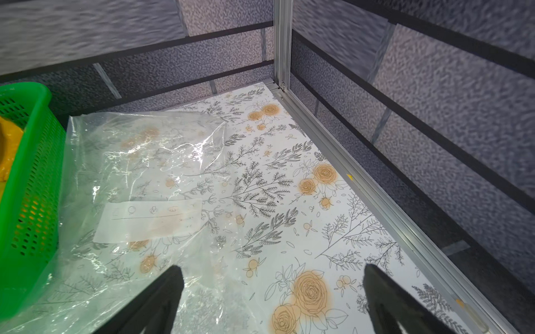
need to line the fingers up with the strip at (450, 146), which way, left or right?
Answer: Right
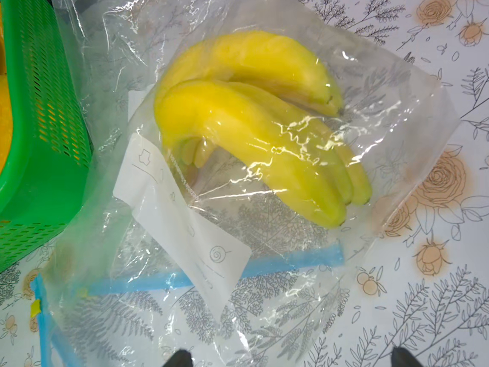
need to line the fingers up with the banana at (202, 109), which way, left or right?
Answer: Left
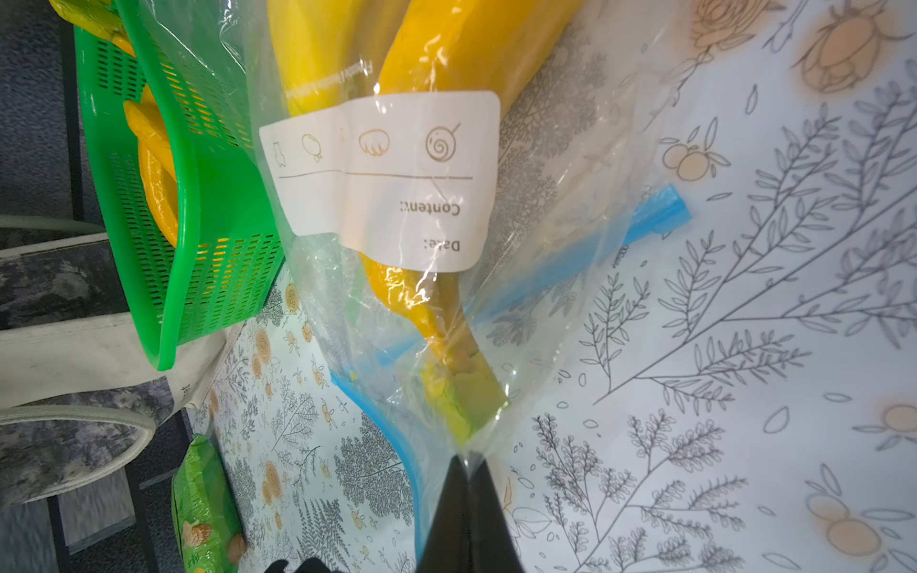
need to line the fingers up with the white label, which way, left or right?
Answer: Left
